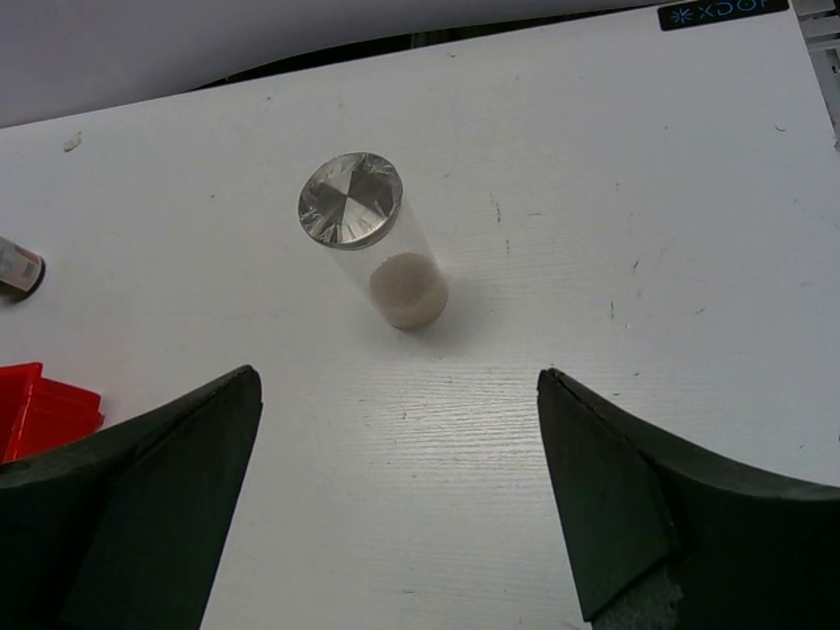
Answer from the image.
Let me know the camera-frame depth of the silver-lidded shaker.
35.6 cm.

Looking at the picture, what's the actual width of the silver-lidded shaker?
5.8 cm.

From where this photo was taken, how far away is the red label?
55.6 cm.

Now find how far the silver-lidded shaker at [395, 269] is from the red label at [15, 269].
47.2 cm.

